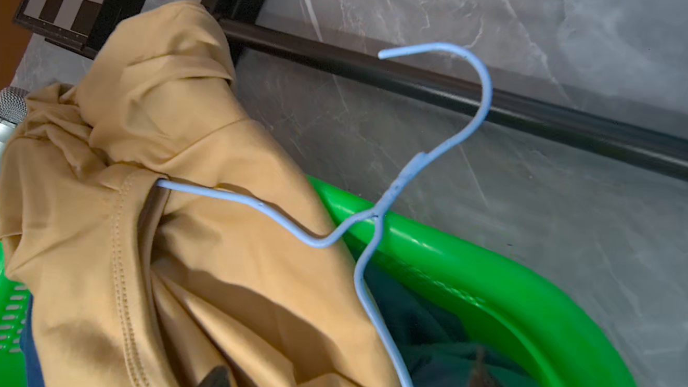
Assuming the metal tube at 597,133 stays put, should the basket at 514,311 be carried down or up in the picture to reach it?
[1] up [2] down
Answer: 1
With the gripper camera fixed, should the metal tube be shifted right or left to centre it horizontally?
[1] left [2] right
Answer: 1
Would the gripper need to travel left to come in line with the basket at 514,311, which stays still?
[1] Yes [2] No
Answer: 2
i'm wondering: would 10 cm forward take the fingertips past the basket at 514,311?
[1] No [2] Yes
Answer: 2
